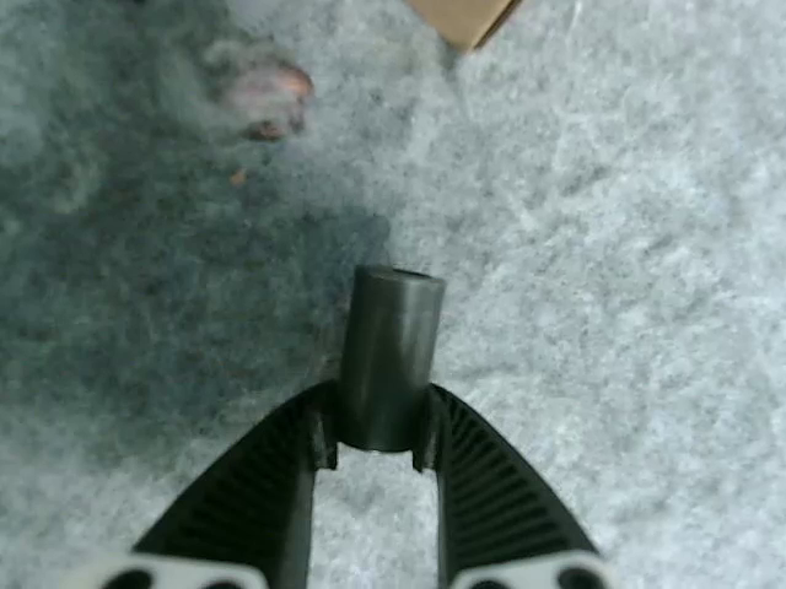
How wide should I open the fingers to get around the dark sleeve at column 391, row 344? Report lengths in inches.
0.7 in
What's the biggest dimension of the dark sleeve at column 391, row 344? Report lengths in inches.
1.5 in
